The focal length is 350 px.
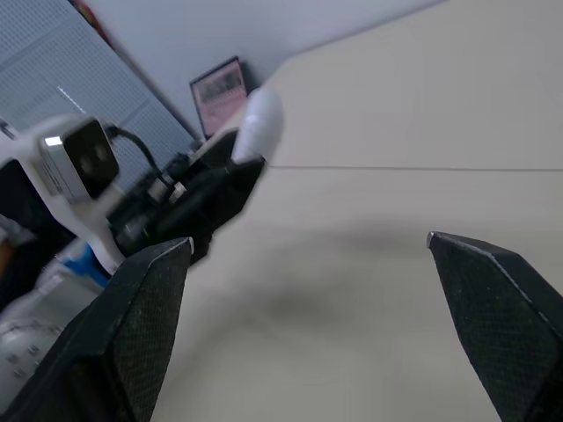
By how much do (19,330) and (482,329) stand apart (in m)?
0.259

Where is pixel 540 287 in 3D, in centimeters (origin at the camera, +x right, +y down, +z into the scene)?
(4.9, 1.4, 6.5)

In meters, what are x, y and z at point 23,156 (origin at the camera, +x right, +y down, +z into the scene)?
(-0.133, -0.029, 0.173)

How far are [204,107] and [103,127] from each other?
0.988 m

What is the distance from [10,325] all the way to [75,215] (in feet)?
0.304

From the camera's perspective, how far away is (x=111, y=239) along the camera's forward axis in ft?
0.666

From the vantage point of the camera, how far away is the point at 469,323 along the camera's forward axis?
81 mm

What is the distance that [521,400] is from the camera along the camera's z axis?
6.4cm

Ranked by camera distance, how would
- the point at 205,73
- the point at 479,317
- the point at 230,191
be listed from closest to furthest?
1. the point at 479,317
2. the point at 230,191
3. the point at 205,73

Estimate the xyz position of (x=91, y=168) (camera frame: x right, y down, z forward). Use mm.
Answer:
(-113, -26, 198)

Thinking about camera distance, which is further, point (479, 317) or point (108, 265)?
point (108, 265)

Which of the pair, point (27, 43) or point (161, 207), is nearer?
point (161, 207)

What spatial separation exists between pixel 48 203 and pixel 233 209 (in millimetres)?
103

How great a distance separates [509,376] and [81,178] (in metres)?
0.207

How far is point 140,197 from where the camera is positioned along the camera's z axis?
204 millimetres

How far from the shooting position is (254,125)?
17.7 centimetres

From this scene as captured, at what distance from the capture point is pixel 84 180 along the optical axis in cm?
19.2

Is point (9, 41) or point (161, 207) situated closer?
point (161, 207)

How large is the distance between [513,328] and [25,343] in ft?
0.858

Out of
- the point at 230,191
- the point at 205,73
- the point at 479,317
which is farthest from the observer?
the point at 205,73

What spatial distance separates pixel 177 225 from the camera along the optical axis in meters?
0.189

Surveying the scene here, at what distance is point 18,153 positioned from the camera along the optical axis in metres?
0.173

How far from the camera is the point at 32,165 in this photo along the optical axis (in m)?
0.176
